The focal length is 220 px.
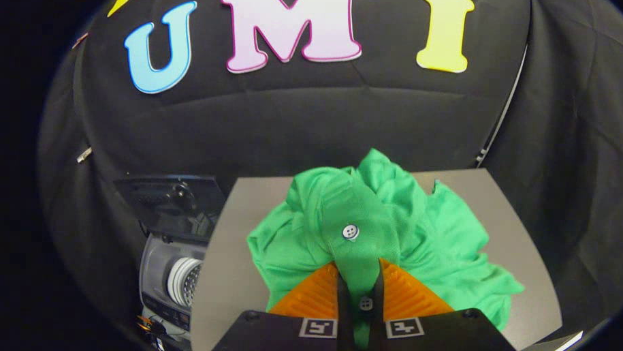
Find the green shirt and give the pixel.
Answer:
(378, 235)

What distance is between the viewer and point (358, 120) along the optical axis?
0.600 meters

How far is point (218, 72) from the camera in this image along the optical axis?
0.514m

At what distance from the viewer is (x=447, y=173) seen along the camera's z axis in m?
0.259

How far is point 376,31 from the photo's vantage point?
1.376ft

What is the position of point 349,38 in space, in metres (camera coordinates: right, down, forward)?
(0.070, -0.380, 0.441)

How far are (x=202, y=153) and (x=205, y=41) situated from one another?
40.3 cm

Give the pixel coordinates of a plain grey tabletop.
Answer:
[232,255]

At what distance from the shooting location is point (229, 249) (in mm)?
226

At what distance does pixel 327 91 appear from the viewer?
54.6 centimetres

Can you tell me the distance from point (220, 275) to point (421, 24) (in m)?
0.680

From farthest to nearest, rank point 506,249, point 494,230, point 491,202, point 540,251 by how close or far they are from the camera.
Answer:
point 540,251 → point 491,202 → point 494,230 → point 506,249

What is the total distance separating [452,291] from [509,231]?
0.441 feet

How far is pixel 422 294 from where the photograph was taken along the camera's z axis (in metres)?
0.082

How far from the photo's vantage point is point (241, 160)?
71.1cm

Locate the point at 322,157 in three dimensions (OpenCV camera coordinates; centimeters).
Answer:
(3.3, -6.5, 69.1)

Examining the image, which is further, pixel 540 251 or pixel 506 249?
pixel 540 251

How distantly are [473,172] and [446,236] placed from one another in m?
0.171

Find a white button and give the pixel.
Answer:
(350, 231)

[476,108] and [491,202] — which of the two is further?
[476,108]

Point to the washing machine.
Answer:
[171, 277]
